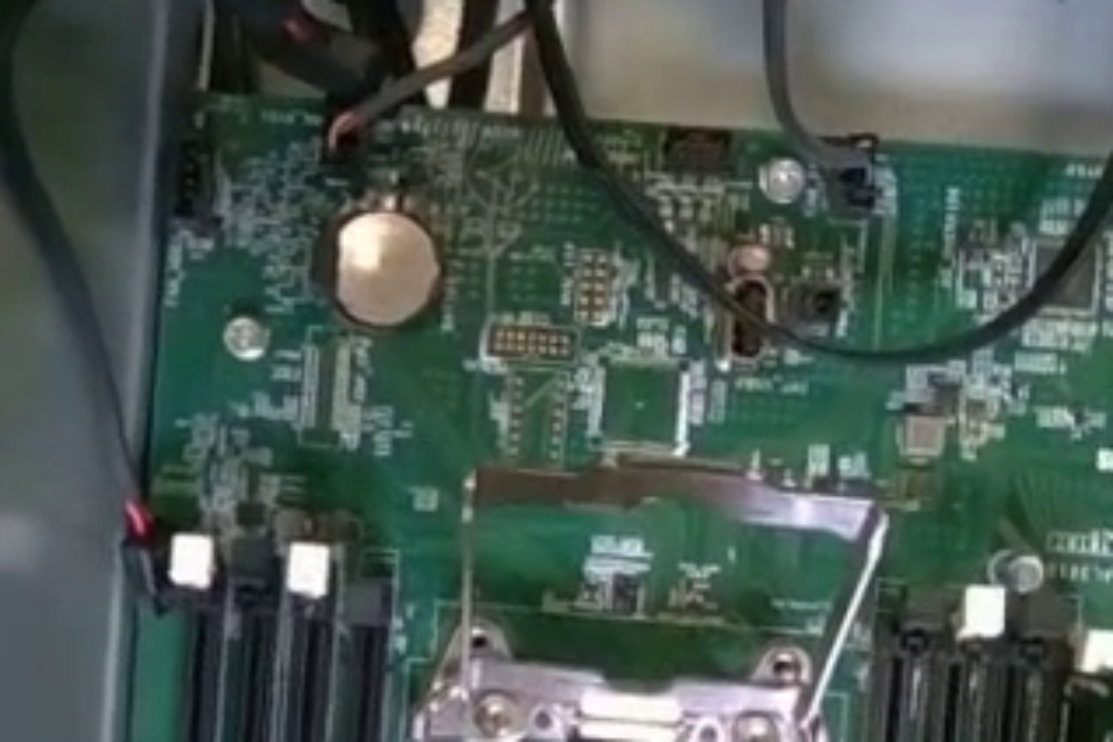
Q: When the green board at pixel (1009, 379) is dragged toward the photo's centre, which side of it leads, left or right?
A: left
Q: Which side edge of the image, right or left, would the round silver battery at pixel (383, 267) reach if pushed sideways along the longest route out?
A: right
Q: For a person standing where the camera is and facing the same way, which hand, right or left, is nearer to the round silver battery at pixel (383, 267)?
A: left
